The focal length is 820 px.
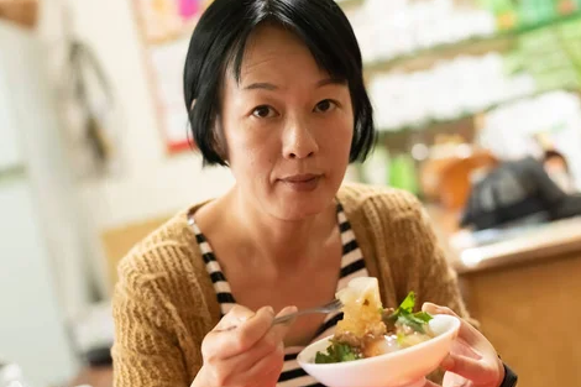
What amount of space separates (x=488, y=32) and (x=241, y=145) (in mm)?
2570

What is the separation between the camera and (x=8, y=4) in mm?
3280

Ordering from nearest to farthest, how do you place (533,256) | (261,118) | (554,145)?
1. (261,118)
2. (533,256)
3. (554,145)

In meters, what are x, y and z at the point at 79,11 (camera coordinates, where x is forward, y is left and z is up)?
(3.56, 0.92, 0.80)

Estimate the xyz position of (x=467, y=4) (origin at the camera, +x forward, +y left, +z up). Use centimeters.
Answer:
(356, -77, 82)

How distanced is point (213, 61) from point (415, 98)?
8.14ft

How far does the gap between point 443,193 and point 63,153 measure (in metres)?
1.64

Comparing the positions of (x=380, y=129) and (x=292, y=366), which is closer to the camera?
(x=292, y=366)

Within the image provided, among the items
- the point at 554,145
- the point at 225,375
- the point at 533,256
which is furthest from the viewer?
the point at 554,145

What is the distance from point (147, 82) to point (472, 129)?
1447 mm

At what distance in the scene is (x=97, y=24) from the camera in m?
3.56

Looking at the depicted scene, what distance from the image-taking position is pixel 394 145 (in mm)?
3676

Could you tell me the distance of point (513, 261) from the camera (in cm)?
183

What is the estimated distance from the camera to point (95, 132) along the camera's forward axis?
360cm

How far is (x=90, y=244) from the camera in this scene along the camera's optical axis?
3.65 metres

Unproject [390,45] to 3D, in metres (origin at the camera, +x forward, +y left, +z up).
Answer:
(3.50, -0.43, 0.63)

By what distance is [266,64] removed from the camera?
3.60ft

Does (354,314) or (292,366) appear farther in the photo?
(292,366)

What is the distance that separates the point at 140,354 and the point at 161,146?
98.2 inches

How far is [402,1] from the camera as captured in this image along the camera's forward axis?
3488 millimetres

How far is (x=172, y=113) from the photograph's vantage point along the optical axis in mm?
3586

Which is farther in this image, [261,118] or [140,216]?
[140,216]

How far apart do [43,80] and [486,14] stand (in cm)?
191
